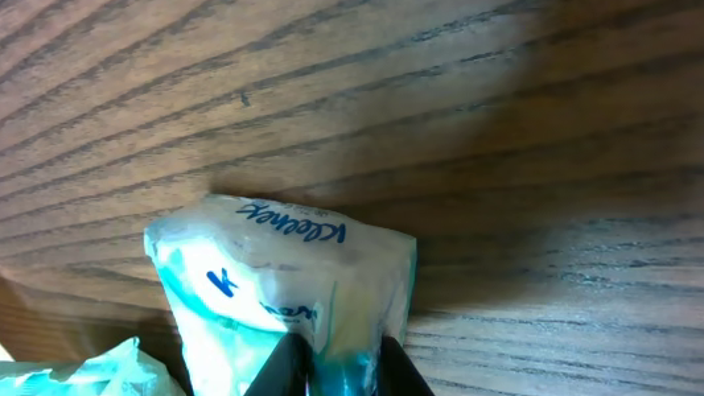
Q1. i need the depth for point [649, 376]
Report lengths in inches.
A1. 3.3 in

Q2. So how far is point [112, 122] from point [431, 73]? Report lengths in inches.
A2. 3.2 in

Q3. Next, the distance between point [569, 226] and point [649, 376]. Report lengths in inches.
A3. 1.5 in

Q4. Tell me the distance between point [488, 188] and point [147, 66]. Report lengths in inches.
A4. 3.1 in

